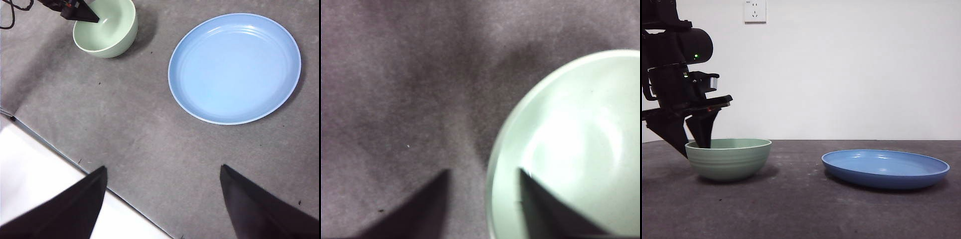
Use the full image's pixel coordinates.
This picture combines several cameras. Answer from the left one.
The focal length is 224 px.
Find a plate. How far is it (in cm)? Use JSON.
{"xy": [234, 67], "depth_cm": 37.4}
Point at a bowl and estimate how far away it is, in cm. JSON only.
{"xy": [105, 27], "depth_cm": 50.7}
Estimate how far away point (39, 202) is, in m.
0.403
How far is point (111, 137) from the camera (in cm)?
40.6
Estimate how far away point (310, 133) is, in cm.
31.1
